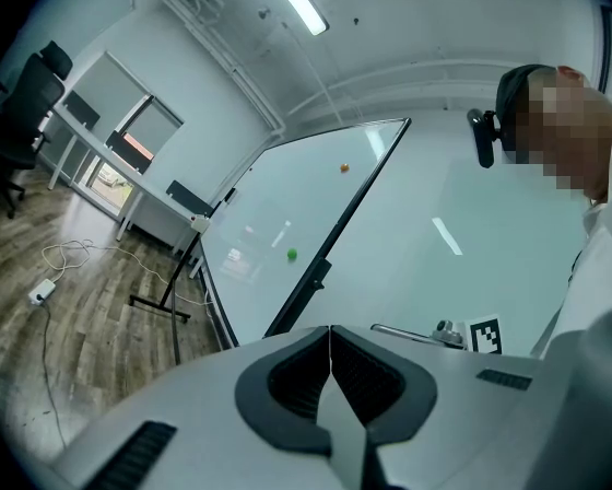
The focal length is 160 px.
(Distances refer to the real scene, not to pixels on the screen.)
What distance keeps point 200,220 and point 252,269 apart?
0.835m

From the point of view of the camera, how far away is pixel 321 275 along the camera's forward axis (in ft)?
1.186

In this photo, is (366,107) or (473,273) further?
(366,107)

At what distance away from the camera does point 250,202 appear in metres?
0.760

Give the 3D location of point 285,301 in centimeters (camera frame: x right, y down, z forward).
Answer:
(-4.7, 12.7, 36.2)

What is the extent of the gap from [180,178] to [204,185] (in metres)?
0.400

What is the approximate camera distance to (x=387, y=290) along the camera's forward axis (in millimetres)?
800

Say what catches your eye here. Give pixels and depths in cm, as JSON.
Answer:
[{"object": "green magnet", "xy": [292, 254], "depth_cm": 42.2}, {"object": "whiteboard", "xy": [292, 222], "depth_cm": 48.8}]

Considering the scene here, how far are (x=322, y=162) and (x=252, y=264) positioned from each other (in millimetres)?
423

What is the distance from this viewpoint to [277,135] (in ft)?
8.846

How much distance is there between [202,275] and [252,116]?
2781 millimetres

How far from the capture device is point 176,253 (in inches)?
96.40

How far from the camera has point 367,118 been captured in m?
1.980

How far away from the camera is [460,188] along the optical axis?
2.446ft

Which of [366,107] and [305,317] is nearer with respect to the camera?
[305,317]

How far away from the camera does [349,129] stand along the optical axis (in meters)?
0.581

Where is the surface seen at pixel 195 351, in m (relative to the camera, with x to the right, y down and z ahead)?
(-0.929, 0.858, 1.094)
